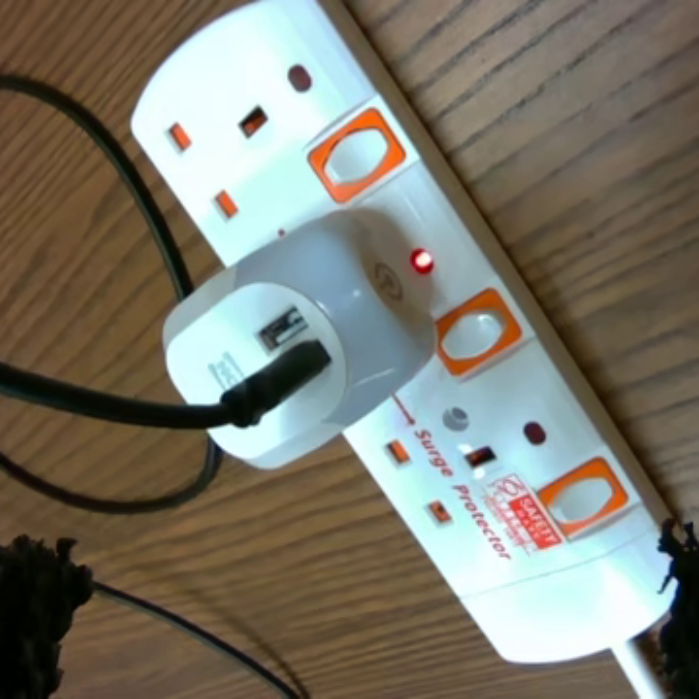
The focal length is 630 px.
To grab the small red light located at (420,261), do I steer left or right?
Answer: Right
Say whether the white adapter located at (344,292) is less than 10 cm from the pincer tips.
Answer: Yes
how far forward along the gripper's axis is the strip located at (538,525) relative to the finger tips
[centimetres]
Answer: About 6.8 cm
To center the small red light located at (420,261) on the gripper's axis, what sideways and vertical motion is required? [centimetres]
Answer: Right 1.1 cm, up 2.4 cm
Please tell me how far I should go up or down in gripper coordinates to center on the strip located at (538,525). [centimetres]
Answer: Down 4.8 cm
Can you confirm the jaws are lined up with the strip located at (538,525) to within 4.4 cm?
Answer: No
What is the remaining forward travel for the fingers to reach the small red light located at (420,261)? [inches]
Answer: About 3.3 in
